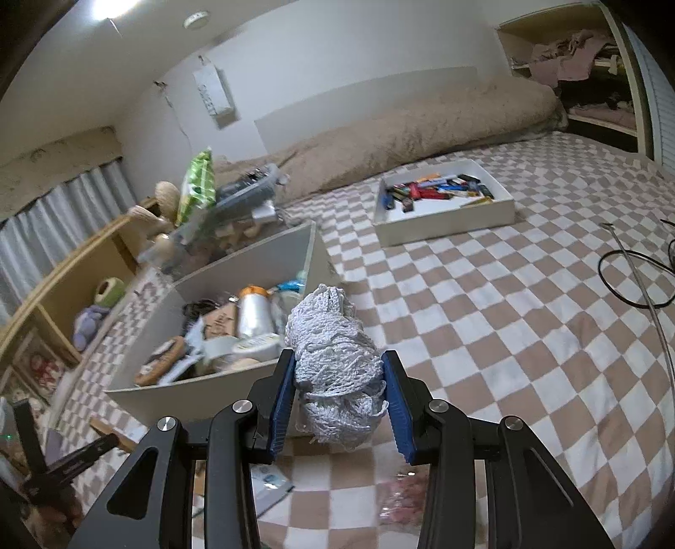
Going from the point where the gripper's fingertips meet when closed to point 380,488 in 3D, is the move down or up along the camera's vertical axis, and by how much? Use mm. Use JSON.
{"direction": "down", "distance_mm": 123}

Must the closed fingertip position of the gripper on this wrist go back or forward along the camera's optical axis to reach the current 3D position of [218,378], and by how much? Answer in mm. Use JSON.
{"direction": "forward", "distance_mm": 45}

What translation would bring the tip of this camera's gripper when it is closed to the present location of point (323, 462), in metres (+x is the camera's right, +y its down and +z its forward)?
(-0.016, 0.121, 0.073)

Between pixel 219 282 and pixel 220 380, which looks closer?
pixel 220 380

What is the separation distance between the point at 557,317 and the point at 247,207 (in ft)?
1.804

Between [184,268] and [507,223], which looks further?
[184,268]

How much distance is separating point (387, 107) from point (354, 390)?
4.196 ft

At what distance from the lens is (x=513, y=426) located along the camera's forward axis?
60 mm

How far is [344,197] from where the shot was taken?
789 mm

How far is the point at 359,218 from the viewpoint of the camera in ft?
2.021

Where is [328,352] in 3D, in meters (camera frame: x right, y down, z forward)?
(-0.005, 0.026, 0.108)

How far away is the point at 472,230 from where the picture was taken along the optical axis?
413 mm

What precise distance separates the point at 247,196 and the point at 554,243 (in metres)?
0.546

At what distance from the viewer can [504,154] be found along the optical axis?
2.157 ft

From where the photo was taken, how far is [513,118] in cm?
65.7

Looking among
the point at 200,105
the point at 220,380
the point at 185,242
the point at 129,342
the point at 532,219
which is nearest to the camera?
the point at 220,380

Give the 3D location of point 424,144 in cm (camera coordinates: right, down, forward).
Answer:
(29.9, -51.8, 78.6)

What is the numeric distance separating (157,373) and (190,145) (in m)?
1.315

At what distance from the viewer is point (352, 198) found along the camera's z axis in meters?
0.754

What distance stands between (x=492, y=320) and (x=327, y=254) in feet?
0.787

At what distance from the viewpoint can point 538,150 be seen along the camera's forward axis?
0.599m

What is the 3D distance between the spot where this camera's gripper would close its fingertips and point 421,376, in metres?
0.145

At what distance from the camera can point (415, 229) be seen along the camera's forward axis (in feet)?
1.439

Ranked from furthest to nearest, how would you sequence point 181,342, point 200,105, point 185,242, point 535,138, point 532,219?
1. point 200,105
2. point 535,138
3. point 185,242
4. point 532,219
5. point 181,342

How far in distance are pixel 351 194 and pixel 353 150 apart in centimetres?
22.2

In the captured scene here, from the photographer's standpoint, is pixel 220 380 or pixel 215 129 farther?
pixel 215 129

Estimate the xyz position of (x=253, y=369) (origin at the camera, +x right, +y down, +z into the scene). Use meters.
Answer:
(-0.060, 0.055, 0.168)
